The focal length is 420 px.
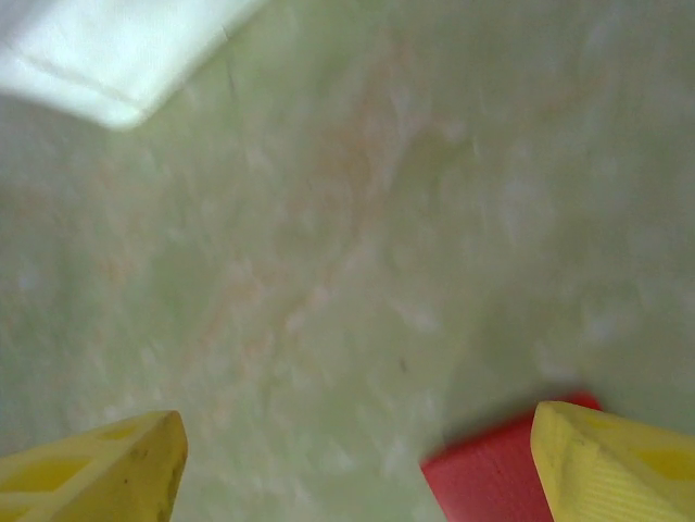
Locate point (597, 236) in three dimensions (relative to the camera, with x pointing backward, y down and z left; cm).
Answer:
(-17.9, -1.1, -10.5)

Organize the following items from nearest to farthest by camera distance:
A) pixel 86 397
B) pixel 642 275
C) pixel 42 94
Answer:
pixel 642 275 < pixel 42 94 < pixel 86 397

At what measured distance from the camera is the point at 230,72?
0.27m

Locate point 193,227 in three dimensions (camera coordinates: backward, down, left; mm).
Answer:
(-277, -22, 103)

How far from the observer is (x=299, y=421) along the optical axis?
23.9 cm

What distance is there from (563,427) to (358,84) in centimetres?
19.8

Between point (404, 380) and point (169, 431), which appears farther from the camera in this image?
point (404, 380)

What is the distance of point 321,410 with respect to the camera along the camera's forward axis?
0.23m

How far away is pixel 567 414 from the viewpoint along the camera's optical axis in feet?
0.27

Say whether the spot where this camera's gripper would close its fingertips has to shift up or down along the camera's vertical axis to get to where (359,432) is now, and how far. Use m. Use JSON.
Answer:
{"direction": "down", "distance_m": 0.054}

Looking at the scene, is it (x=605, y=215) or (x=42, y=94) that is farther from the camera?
(x=42, y=94)

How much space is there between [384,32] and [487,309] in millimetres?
152

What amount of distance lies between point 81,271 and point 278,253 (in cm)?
18.5

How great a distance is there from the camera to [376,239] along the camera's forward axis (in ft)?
0.73

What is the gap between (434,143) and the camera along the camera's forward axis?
0.689 feet

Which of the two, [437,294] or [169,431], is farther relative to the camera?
[437,294]

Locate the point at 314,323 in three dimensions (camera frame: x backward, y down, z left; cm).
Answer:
(-23.7, 3.5, 2.0)

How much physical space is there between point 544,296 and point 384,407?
9.6cm

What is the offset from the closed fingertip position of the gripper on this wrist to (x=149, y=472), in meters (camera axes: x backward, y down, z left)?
(0.013, 0.004, 0.040)

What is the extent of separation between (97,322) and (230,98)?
0.20 meters

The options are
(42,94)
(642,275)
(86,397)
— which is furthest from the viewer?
(86,397)

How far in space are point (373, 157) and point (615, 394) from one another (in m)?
0.16

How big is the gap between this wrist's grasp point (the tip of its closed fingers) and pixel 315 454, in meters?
0.16

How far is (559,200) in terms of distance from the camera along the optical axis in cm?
18.5

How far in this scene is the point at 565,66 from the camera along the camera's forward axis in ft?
0.61

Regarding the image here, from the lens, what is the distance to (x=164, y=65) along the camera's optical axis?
0.866 feet

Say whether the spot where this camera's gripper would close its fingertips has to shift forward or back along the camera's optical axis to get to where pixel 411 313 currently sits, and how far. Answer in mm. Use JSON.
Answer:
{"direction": "forward", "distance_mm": 120}
